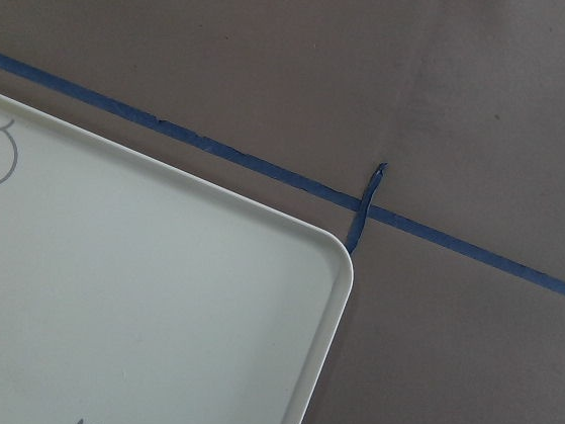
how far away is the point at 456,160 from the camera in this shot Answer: about 37.2 cm
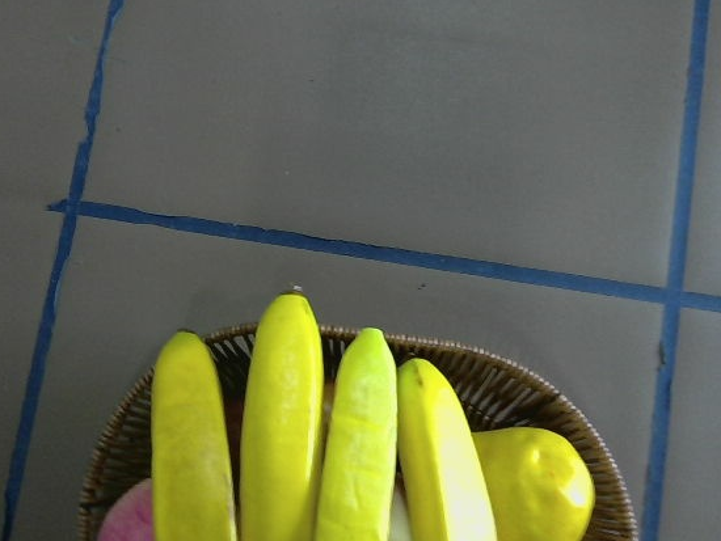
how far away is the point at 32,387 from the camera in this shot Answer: about 39.8 cm
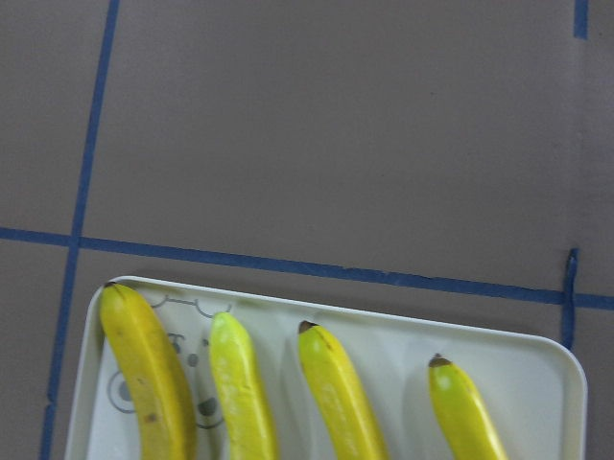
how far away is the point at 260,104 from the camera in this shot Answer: about 38.2 cm
